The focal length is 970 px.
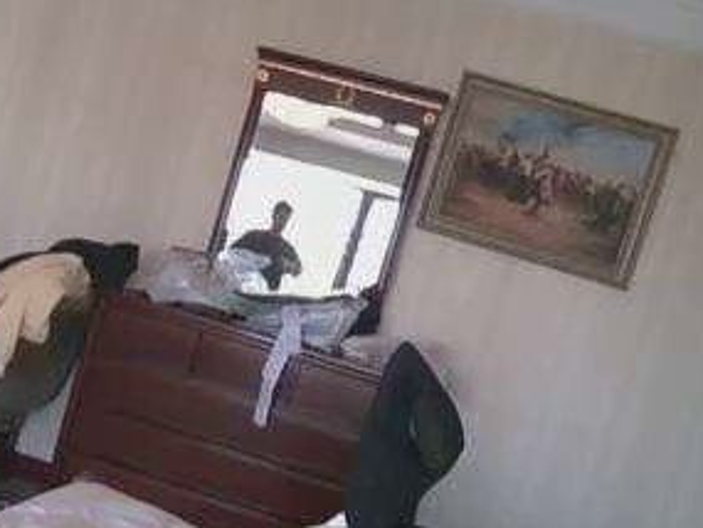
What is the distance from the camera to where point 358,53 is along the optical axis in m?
3.775

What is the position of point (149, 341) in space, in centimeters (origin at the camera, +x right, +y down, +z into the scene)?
(-70.2, 27.1, 331.5)

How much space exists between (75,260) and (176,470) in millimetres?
794

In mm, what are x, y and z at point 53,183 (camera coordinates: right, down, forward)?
(-1215, -325, 3901)

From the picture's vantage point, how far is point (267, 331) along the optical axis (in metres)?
3.295

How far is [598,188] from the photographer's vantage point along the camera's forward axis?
3.632 meters

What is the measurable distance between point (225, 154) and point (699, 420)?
2.053 meters

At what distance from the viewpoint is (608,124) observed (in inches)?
143.25

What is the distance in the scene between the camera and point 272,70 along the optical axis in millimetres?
3730

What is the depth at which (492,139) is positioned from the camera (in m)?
3.683

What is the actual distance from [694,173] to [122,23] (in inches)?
89.91

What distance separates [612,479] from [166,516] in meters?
2.253

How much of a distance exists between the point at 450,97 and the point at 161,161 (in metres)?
1.157

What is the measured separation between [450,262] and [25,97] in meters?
1.849

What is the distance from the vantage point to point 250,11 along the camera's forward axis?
12.583 ft

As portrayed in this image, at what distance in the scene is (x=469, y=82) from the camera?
370.5cm

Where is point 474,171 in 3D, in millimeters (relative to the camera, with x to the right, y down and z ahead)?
(459, -344, 3685)

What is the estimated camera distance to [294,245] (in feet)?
12.170
